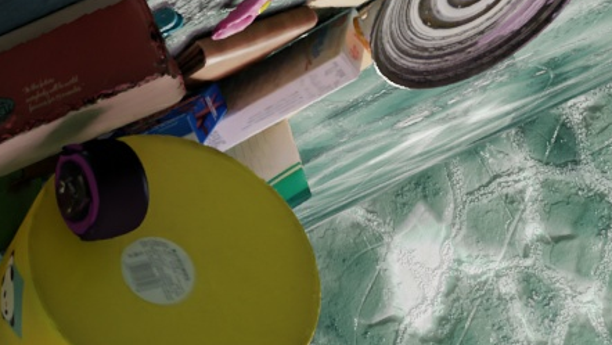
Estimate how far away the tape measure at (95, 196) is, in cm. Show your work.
Edges: (100, 138), (100, 240)
Actual size ≈ 5.7 cm
Apparent size = 240 - 138 = 102 px
Focal length ≈ 1270 px
Distance = focal length × actual size / apparent size = 1270 × 5.7 / 102 = 71.0 cm
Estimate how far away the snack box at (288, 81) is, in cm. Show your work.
Edges: (204, 140), (369, 48)
Actual size ≈ 15.3 cm
Apparent size = √((369 - 204)² + (140 - 48)²) = 189 px
Distance = focal length × actual size / apparent size = 1270 × 15.3 / 189 = 102.8 cm
